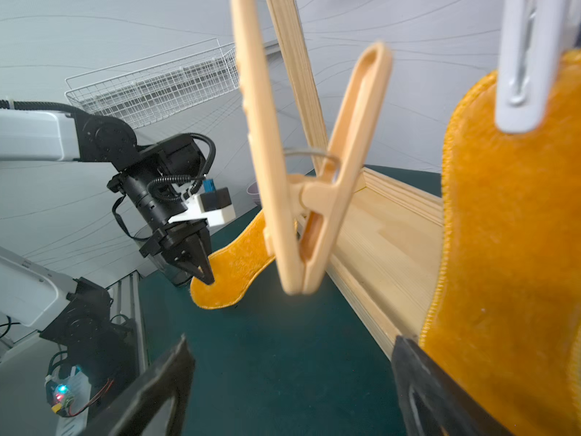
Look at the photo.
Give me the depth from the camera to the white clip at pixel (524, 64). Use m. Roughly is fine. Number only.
0.08

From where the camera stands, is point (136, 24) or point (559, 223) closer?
point (559, 223)

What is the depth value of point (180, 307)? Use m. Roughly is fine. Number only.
0.50

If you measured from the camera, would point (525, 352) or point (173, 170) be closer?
point (525, 352)

